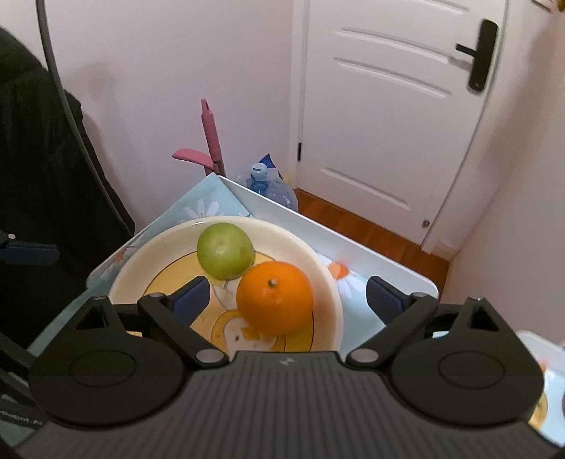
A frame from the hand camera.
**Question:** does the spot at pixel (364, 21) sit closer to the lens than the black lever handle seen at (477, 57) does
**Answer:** no

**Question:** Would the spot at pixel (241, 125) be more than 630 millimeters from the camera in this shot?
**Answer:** yes

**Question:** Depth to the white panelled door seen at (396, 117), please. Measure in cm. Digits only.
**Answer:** 95.4

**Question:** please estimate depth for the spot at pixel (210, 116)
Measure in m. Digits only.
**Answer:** 0.402

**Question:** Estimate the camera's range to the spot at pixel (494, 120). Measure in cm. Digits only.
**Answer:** 69.3

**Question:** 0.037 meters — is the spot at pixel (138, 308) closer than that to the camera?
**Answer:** no

